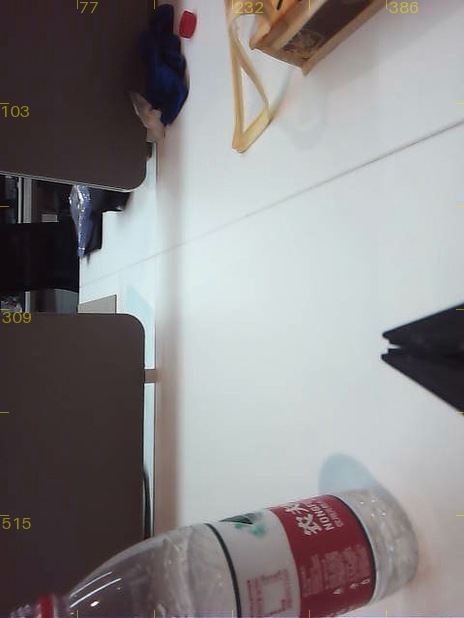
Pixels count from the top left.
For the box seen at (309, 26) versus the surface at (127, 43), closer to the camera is the box seen at (309, 26).
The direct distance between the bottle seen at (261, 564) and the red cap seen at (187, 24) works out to 66.5 centimeters.
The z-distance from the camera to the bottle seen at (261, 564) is 23.5 centimeters.
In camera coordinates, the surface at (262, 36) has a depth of 35.3 centimeters.
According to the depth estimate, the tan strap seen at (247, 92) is 48.4 centimeters from the camera.
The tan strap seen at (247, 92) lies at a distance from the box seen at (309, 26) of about 14.7 centimeters.
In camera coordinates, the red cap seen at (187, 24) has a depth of 62.5 centimeters.
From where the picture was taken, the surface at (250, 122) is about 47.8 centimeters away.
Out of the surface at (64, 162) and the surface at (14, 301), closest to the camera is the surface at (64, 162).
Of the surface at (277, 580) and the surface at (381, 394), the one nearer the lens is the surface at (277, 580).
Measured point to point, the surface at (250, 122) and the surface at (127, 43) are 37.4 centimeters apart.
